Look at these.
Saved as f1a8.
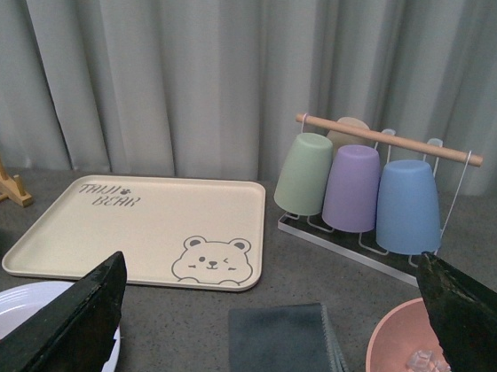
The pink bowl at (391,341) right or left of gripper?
Right.
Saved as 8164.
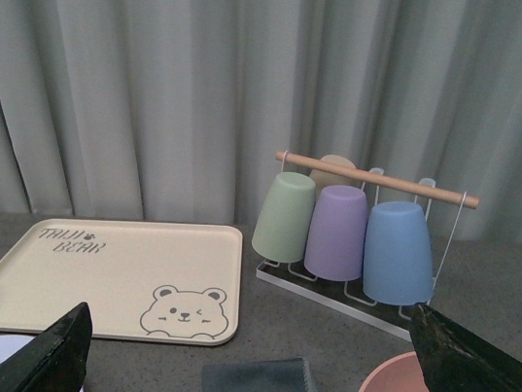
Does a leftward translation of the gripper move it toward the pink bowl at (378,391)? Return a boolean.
False
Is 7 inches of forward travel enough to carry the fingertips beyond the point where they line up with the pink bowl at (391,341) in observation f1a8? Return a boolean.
True
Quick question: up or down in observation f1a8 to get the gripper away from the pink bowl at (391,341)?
Up.
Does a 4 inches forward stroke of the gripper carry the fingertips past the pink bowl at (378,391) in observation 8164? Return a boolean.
False
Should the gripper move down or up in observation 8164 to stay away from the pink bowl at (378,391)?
Up.
